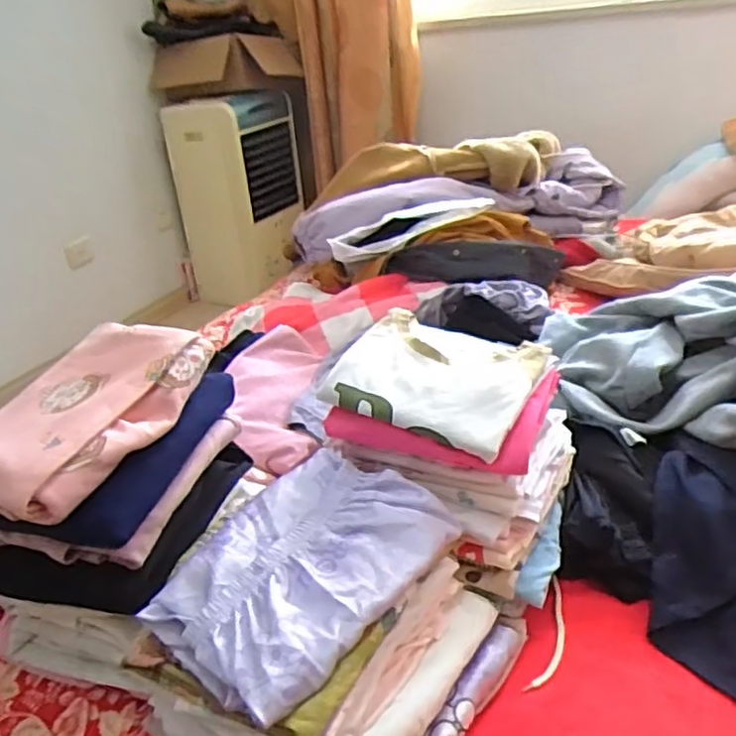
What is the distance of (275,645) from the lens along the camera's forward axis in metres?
0.536

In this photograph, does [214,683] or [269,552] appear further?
[269,552]

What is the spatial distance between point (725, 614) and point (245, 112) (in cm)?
219.9

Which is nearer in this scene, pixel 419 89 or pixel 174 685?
pixel 174 685

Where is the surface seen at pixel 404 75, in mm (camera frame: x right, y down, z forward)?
(132, -1067, 2454)

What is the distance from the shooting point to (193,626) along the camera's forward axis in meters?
0.572

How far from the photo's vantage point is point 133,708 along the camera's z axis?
0.689 meters

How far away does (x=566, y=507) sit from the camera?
0.824 meters

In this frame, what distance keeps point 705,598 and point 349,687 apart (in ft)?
1.465

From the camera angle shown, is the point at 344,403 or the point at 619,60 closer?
the point at 344,403

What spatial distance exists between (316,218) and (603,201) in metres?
0.738

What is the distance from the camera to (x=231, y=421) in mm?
808

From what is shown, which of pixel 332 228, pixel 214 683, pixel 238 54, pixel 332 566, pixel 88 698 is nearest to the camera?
pixel 214 683

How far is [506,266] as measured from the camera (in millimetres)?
1456

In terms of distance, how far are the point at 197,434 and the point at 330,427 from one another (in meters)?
0.149

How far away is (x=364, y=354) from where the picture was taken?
0.766 meters

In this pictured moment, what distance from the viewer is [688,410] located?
35.87 inches

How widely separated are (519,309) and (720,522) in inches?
21.13

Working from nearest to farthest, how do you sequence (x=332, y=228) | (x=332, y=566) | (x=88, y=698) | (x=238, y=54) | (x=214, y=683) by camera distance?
1. (x=214, y=683)
2. (x=332, y=566)
3. (x=88, y=698)
4. (x=332, y=228)
5. (x=238, y=54)

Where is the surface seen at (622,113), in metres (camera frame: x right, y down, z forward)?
(0.946, -0.946, 2.499)

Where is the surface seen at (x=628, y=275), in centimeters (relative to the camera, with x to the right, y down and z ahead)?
(55.9, -19.9, 144.3)

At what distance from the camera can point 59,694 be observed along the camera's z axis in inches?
28.41

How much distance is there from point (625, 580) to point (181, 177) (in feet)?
7.363
